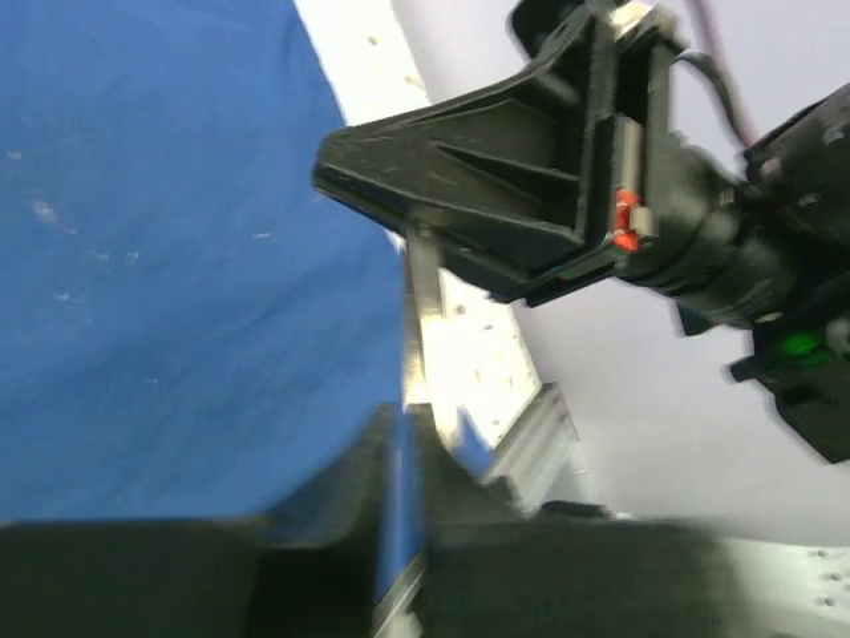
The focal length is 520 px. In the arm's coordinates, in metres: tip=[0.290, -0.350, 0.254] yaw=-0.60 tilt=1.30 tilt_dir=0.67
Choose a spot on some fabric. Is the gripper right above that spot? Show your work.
Fabric: pixel (202, 313)
Spot straight below the gripper: (114, 452)
Offset right in the image ≈ 0.040 m
Offset up in the image ≈ 0.098 m
Image right, in the arm's axes = (cos(yaw), sin(yaw)) = (cos(-0.60), sin(-0.60)) = (0.825, -0.565)
Image up, in the arm's axes = (-sin(yaw), cos(yaw)) = (0.565, 0.825)
Move = offset right × image right + offset up × image up = 0.040 × (0.825, -0.565) + 0.098 × (0.565, 0.825) = (0.088, 0.058) m
New position = tip + move = (0.290, -0.350) + (0.088, 0.058) = (0.378, -0.292) m
Distance to move = √(0.088² + 0.058²) = 0.105 m
Lined up (within 0.02 m)? 0.105 ≥ 0.02, so no
